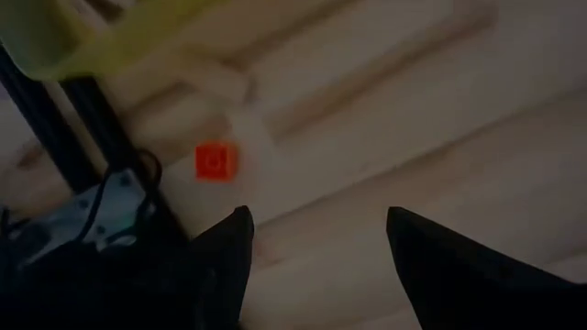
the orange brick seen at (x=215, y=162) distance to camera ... 26.7 cm
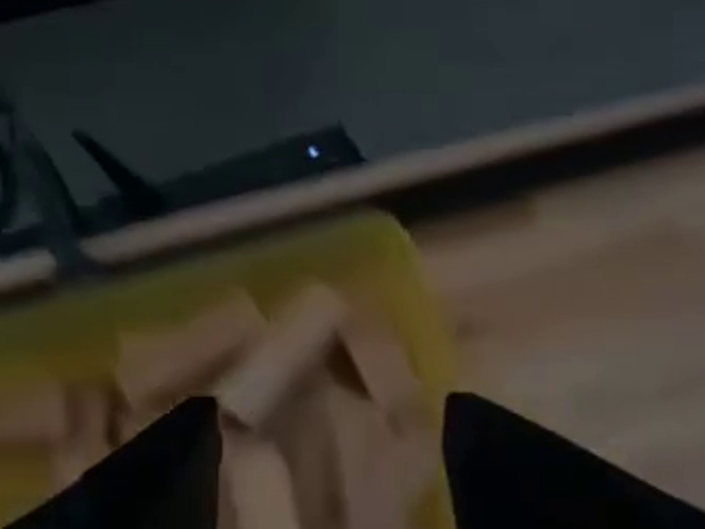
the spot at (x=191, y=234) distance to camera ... 35.6 cm
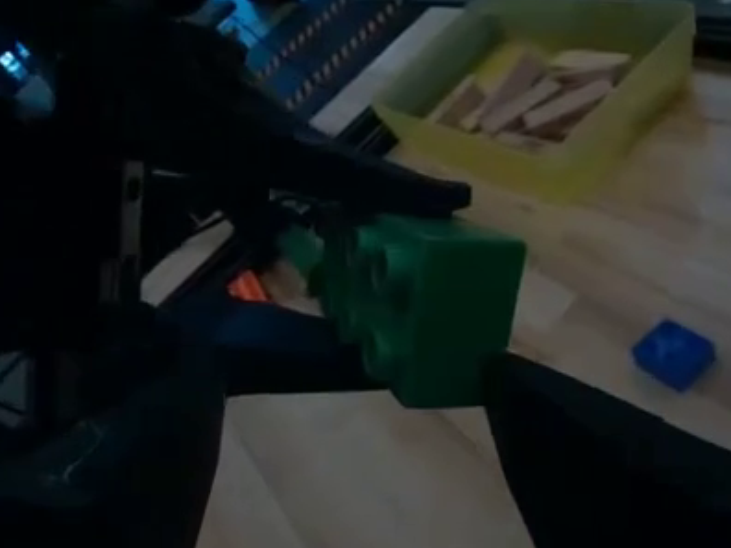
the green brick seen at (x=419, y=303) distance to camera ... 10.9 cm
